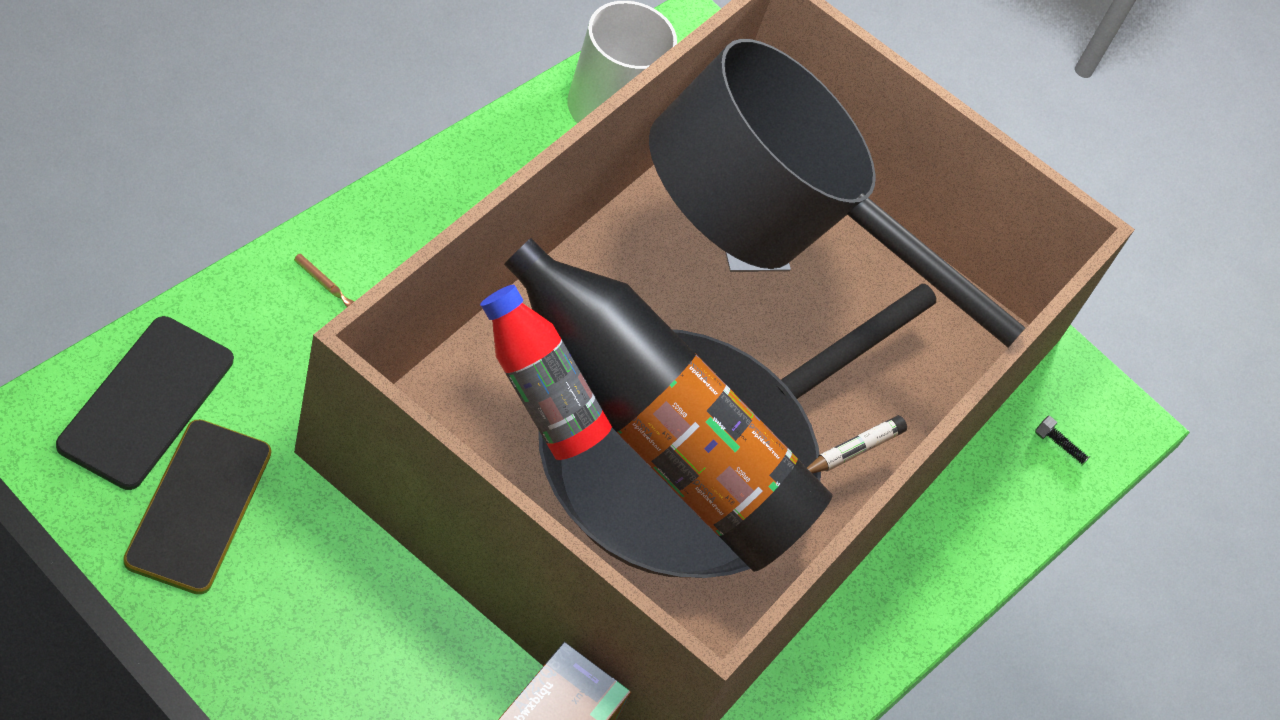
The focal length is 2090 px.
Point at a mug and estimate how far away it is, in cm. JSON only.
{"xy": [624, 43], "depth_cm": 196.6}
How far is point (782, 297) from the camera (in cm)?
189.6
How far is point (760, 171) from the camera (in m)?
1.654
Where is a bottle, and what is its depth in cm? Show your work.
Position in the image: (676, 410)
Edge pixels: (517, 250), (798, 538)
Size in pixels = √((798 - 517)² + (538 - 250)²) = 402 px
Real size ≈ 31.2 cm
Distance = focal length · real size / size in pixels = 2090 · 31.2 / 402 = 162.2 cm
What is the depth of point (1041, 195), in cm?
183.7
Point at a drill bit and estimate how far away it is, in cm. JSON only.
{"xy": [321, 278], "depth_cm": 179.0}
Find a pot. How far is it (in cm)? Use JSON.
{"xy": [765, 191], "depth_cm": 166.2}
